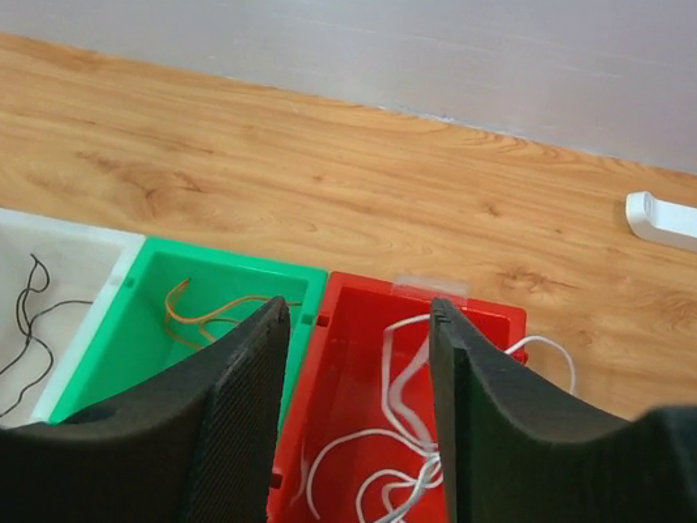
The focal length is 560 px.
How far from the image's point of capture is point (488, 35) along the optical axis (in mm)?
429

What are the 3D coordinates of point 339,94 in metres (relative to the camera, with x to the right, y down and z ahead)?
(-0.008, -0.159, 0.532)

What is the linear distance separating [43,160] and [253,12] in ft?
0.75

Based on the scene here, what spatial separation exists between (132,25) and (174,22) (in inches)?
1.98

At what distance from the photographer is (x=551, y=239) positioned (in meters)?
0.44

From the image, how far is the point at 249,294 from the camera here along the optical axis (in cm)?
36.8

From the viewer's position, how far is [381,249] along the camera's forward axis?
446 millimetres

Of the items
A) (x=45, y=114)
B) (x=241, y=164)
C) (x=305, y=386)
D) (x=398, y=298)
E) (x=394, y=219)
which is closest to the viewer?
(x=305, y=386)

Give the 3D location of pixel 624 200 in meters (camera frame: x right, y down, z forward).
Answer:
(0.234, -0.051, 0.459)

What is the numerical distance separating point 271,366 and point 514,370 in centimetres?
4.8

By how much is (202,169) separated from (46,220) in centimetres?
15.0

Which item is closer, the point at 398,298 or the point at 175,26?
the point at 398,298

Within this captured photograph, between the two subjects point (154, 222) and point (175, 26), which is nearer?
point (154, 222)

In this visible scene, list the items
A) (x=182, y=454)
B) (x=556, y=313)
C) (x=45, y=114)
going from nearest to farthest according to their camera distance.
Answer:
(x=182, y=454) → (x=556, y=313) → (x=45, y=114)

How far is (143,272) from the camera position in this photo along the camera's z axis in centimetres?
35.1

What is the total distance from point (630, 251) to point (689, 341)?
0.265 feet

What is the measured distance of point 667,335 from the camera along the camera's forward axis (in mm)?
394

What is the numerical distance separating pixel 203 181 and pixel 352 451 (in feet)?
0.86

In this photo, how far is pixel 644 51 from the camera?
396 mm

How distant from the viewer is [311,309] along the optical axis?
13.12 inches

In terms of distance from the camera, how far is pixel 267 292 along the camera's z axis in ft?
1.19

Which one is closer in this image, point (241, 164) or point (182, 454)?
point (182, 454)

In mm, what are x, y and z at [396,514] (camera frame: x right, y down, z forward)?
(28, 144, 325)
